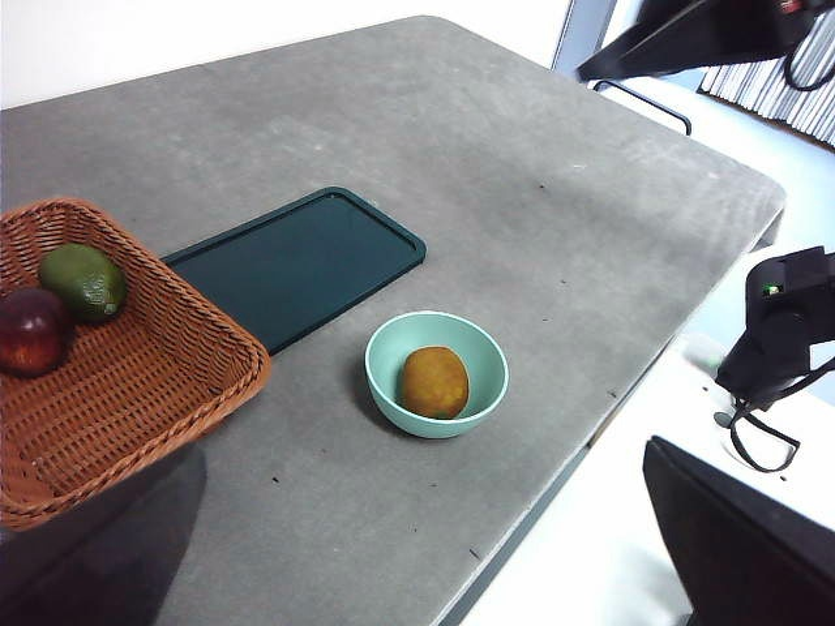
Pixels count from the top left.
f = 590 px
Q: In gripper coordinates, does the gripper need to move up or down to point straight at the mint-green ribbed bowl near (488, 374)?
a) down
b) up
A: a) down
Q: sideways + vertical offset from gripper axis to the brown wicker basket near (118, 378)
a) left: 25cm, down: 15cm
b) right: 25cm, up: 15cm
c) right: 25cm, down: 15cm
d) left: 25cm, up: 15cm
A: a) left: 25cm, down: 15cm
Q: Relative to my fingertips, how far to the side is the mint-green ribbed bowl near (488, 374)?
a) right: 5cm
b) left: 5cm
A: a) right: 5cm
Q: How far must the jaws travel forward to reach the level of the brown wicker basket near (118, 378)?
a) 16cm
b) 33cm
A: b) 33cm
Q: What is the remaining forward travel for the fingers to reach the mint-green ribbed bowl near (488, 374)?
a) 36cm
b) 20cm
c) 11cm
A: a) 36cm
